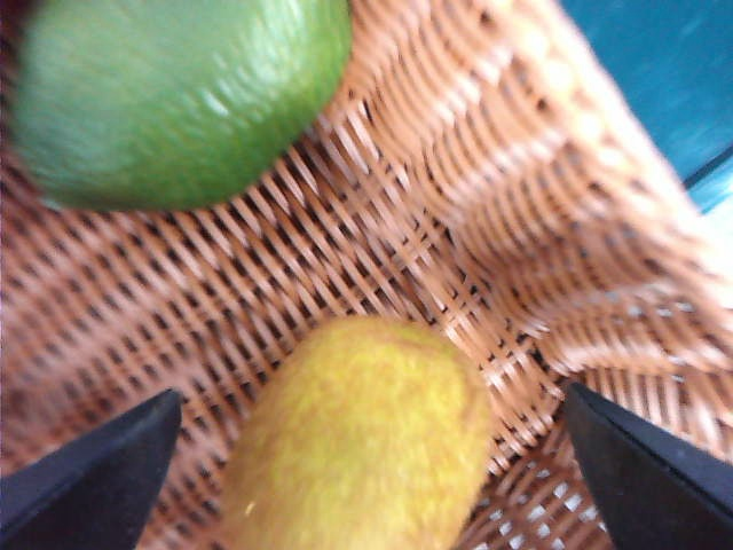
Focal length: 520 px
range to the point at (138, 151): 11 centimetres
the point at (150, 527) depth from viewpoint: 16 centimetres
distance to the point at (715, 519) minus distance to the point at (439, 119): -5 centimetres
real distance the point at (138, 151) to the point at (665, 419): 14 centimetres
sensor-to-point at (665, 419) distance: 13 centimetres
